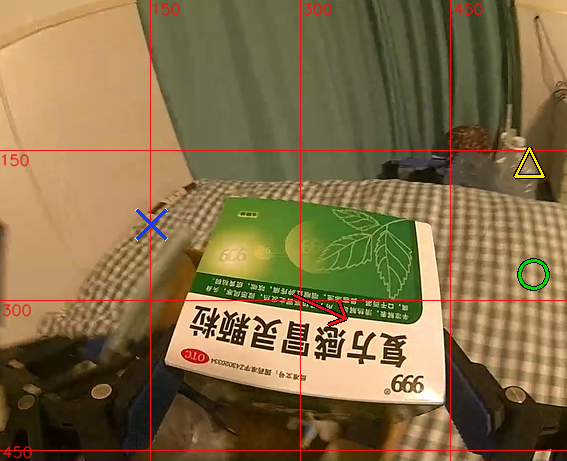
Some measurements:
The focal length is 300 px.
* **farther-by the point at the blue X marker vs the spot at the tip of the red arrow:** 45.3cm
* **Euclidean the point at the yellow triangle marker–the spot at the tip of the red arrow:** 143.7cm
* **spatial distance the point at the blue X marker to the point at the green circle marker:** 60.3cm
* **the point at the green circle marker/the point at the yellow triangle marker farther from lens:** The point at the yellow triangle marker
